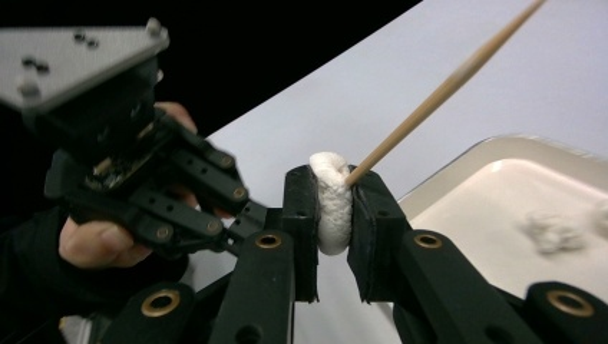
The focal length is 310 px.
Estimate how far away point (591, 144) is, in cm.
20.8
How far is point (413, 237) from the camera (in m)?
0.070
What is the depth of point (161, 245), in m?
0.149
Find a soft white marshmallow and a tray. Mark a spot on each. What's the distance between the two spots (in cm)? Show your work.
Soft white marshmallow: at (327, 164), depth ≈ 10.0 cm
Tray: at (519, 175), depth ≈ 21.2 cm
Difference across the image ≈ 14.1 cm
Depth difference = 21.2 - 10.0 = 11.2 cm
Total distance = sqrt(difference across the image^2 + depth difference^2) = sqrt(14.1^2 + 11.2^2) = 18.0 cm
